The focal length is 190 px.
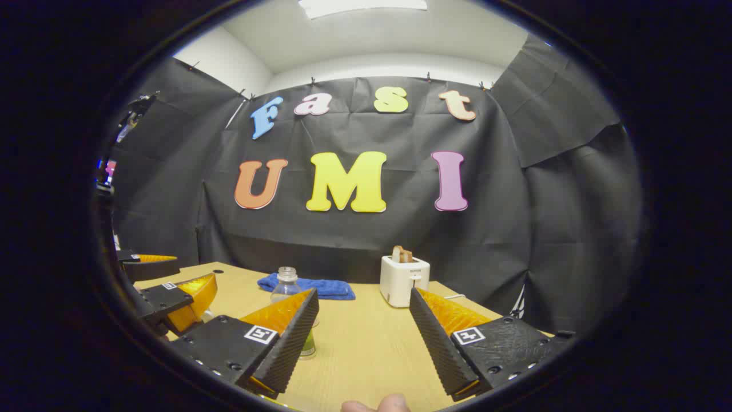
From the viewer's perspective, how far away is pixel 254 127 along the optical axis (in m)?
0.977

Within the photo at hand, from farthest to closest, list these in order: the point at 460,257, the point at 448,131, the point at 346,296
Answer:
the point at 448,131
the point at 460,257
the point at 346,296

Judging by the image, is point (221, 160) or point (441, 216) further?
point (221, 160)

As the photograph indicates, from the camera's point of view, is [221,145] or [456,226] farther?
[221,145]

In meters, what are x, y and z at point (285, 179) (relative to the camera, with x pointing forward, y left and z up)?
(0.837, 0.417, 0.173)

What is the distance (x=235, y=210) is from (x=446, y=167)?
3.601ft

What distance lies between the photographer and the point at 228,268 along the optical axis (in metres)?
0.689

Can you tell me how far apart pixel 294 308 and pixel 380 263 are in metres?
0.652

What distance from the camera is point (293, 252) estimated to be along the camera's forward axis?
747 millimetres

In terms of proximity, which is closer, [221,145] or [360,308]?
[360,308]

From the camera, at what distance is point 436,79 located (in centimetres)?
94.1

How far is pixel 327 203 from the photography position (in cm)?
78.2

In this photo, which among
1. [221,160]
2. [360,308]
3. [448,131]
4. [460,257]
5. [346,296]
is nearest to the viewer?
[360,308]

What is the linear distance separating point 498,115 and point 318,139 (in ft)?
3.559

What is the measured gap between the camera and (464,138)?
76.4 cm

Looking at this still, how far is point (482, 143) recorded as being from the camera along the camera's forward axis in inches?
28.98

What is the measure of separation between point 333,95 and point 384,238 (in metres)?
1.073

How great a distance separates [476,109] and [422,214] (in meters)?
0.836

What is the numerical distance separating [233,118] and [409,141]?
146.9cm

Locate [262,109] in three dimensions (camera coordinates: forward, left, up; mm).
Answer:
(1033, 824, 889)

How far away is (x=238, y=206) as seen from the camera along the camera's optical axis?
823 millimetres

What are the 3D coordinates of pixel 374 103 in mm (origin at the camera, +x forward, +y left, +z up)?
(920, -36, 727)

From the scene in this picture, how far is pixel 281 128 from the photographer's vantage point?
0.939m
